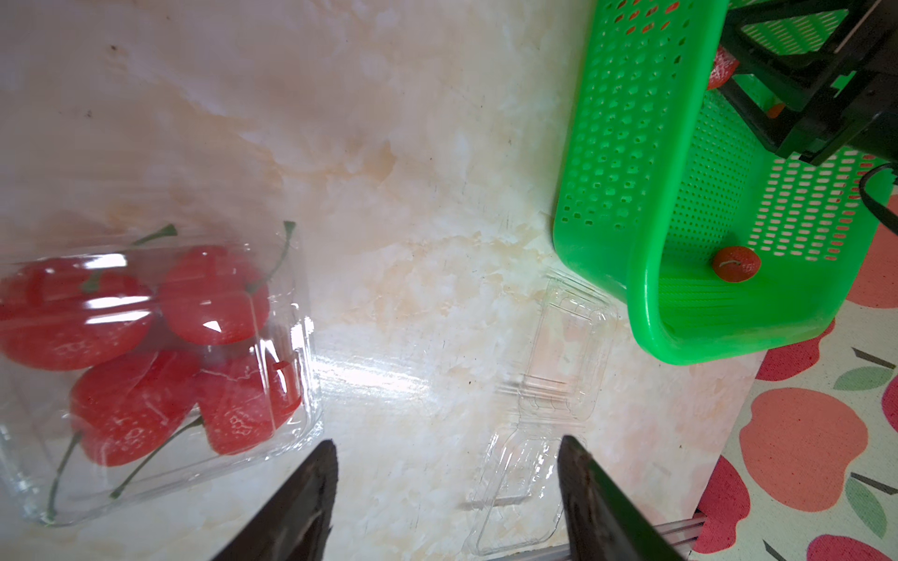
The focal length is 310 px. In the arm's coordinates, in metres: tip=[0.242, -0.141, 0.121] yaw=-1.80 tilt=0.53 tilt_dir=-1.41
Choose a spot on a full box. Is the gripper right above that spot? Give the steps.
Full box: pixel (160, 358)
Where the gripper would land: (356, 320)
Offset right in the picture ≈ -0.082 m
Offset up in the picture ≈ 0.013 m, after correcting for the viewing angle (in raw pixels, the point is below the landing spot)
Picture right, in the arm's axes = (cos(yaw), sin(yaw)) = (cos(-1.80), sin(-1.80)) = (-0.227, -0.974)
Picture up, in the arm's axes = (-sin(yaw), cos(yaw)) = (0.974, -0.227)
Move = offset right × picture right + offset up × picture up = -0.082 × (-0.227, -0.974) + 0.013 × (0.974, -0.227) = (0.031, 0.077) m
Goal = tip + move = (0.242, -0.141) + (0.031, 0.077) = (0.273, -0.064) m
Length of the move = √(0.031² + 0.077²) = 0.083 m
Lined up (within 0.02 m)? 0.083 ≥ 0.02, so no
